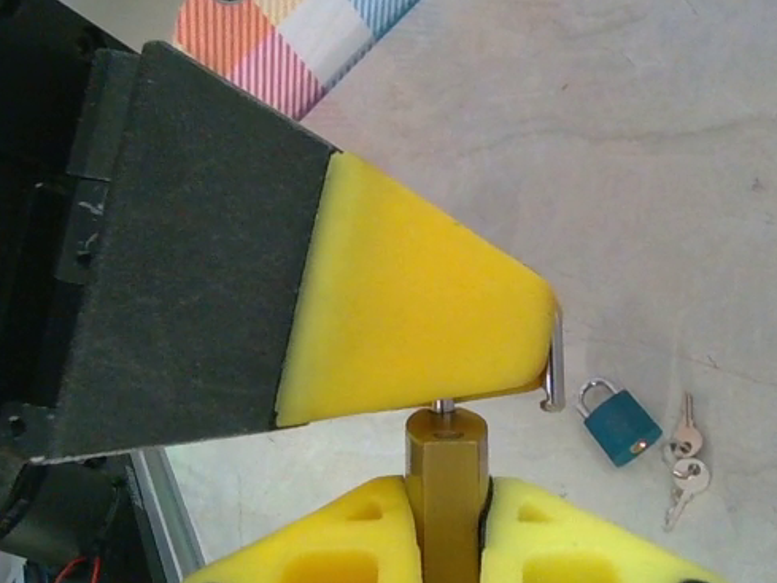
Query: Once the image is turned upside down by a half-turn rotation, is the brass padlock at pixel (447, 458) on the right or left of the small blue padlock at pixel (618, 424)?
Result: Right
Query: To slide the small blue padlock at pixel (618, 424) until it touches the brass padlock at pixel (447, 458), which way, right or left, must the small blue padlock at pixel (618, 424) be pushed as seen in the image?
Result: Left
Query: Does reaching the brass padlock at pixel (447, 458) with the camera take a longer move than reaching the small blue padlock at pixel (618, 424)?
Result: No
